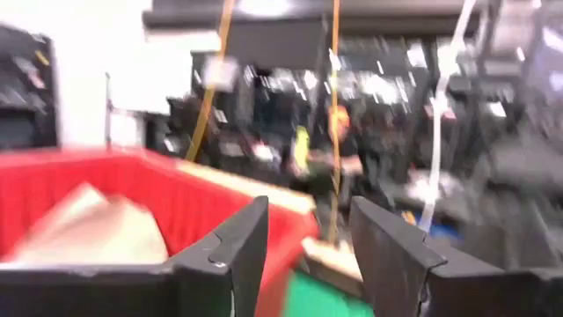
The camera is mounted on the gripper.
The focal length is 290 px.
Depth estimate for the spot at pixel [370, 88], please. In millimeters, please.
3133 millimeters
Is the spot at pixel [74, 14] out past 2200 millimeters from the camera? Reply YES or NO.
YES
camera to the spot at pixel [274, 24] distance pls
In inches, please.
131.1 inches
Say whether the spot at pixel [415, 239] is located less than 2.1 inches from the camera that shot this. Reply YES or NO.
NO
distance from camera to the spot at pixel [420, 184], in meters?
0.933 meters
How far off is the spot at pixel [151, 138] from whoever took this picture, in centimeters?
383.0 centimeters
